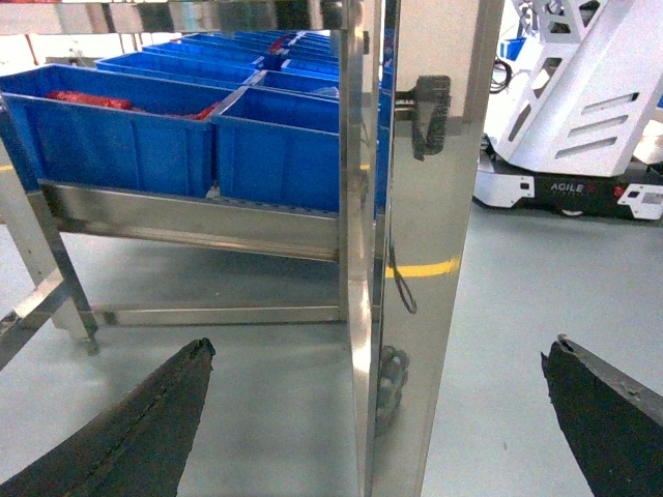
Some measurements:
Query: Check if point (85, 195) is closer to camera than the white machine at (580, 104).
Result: Yes.
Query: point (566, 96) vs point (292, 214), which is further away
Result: point (566, 96)
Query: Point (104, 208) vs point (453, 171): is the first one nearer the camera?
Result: No.
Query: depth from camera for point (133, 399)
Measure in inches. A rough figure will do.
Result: 3
